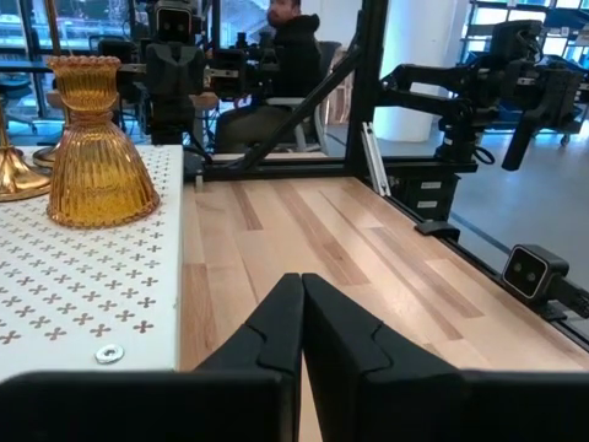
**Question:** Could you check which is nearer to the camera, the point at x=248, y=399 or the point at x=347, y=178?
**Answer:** the point at x=248, y=399

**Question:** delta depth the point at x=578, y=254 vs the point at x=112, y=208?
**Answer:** roughly 91 inches

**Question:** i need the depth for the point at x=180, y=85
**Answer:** roughly 19 inches

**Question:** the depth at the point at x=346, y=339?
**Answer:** roughly 3 inches

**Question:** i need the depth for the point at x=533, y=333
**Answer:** roughly 16 inches

